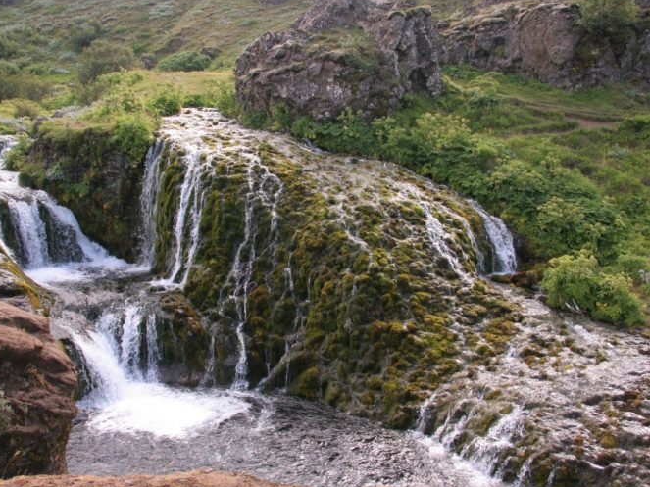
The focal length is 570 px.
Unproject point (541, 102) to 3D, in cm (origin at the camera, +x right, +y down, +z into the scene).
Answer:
(961, -627, 2572)

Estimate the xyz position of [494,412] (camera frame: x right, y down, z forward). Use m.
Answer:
(3.28, 3.27, 11.12)

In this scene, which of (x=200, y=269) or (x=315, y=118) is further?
(x=315, y=118)

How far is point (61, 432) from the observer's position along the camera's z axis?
892cm

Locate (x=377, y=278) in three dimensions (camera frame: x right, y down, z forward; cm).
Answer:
(132, 89, 1434)

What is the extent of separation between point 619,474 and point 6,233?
1701 cm

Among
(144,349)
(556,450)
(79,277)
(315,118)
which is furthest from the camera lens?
(315,118)

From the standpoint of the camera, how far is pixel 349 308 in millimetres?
13966

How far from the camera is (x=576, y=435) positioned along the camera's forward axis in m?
10.2

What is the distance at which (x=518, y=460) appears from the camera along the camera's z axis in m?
10.2

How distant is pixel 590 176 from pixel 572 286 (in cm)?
780

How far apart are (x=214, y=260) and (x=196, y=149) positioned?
187 inches

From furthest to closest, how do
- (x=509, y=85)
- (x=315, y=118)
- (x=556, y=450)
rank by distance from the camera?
1. (x=509, y=85)
2. (x=315, y=118)
3. (x=556, y=450)

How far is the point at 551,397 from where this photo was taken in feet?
36.8

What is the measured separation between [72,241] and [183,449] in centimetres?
1080

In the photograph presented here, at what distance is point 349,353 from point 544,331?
180 inches

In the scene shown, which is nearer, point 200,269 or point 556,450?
point 556,450

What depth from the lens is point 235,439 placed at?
1133 cm

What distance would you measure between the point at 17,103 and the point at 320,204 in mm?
24490

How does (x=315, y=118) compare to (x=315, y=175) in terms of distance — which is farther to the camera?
(x=315, y=118)

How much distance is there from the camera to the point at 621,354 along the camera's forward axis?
1258 cm

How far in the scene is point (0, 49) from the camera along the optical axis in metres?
49.8

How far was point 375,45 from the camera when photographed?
937 inches
